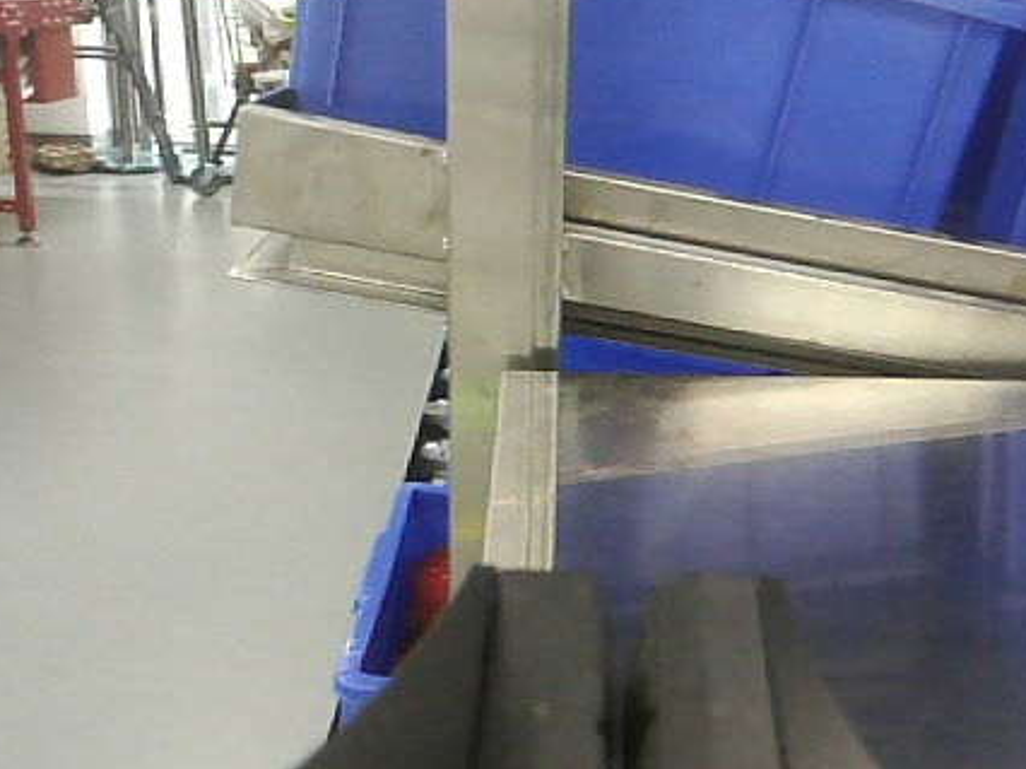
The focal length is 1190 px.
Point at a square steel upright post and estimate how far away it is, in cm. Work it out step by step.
Position in the image: (509, 109)
Edges: (451, 224), (562, 224)
Size in the image = 562 − 451 = 111 px
Actual size ≈ 5.8 cm
Depth = focal length × actual size / size in the image = 1190 × 5.8 / 111 = 62.2 cm
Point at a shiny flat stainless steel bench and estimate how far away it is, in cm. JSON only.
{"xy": [930, 594], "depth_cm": 41.2}
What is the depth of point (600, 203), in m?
0.67
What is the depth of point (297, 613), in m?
1.61
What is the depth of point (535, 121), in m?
0.61
